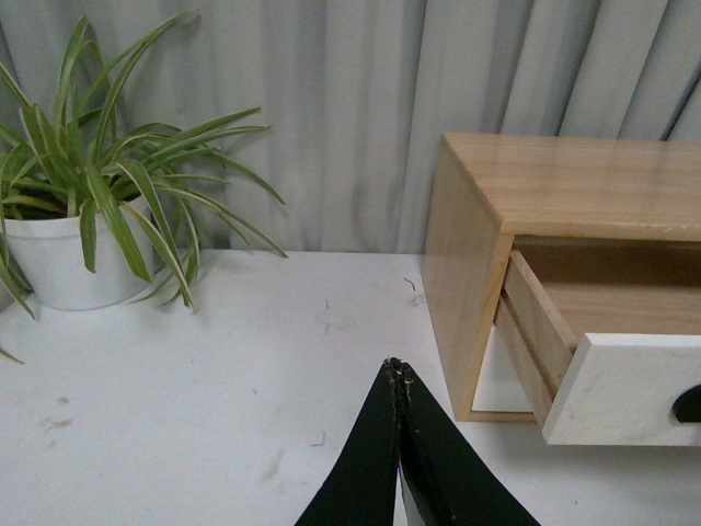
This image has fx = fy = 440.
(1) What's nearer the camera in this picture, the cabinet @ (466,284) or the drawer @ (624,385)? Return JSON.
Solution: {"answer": "drawer"}
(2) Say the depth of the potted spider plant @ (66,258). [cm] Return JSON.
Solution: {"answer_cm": 48.0}
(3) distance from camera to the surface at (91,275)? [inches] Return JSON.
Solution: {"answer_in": 19.9}
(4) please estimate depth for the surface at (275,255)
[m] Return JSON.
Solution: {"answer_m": 0.683}
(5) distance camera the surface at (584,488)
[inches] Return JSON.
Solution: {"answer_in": 14.2}
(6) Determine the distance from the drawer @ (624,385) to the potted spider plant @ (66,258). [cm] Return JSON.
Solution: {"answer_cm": 52.9}
